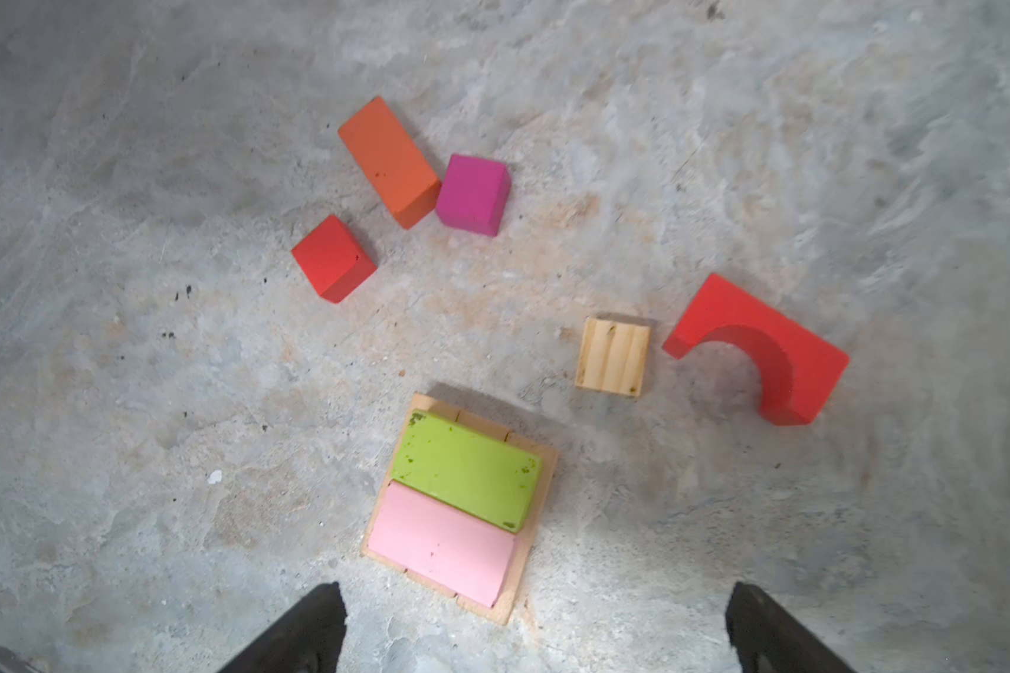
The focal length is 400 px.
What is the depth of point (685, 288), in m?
0.192
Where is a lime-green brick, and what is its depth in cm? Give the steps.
Pixel: (476, 473)
Opposite edges: (402, 442), (532, 497)
Size in pixels = sqrt((532 - 402)^2 + (497 - 442)^2) = 141 px
True size ≈ 6.0 cm
Distance = focal length * true size / size in pixels = 400 * 6.0 / 141 = 17.0 cm
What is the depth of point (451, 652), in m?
0.189
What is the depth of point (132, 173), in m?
0.248
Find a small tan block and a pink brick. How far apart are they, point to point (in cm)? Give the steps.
Small tan block: pixel (614, 342), depth ≈ 18.0 cm
Pink brick: pixel (476, 183), depth ≈ 19.7 cm
Gap in the image plane ≈ 10.0 cm
Depth gap = 19.7 - 18.0 = 1.7 cm
Total distance = sqrt(gap in the image plane^2 + depth gap^2) = sqrt(10.0^2 + 1.7^2) = 10.1 cm
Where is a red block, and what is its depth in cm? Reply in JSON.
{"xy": [799, 362], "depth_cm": 15.4}
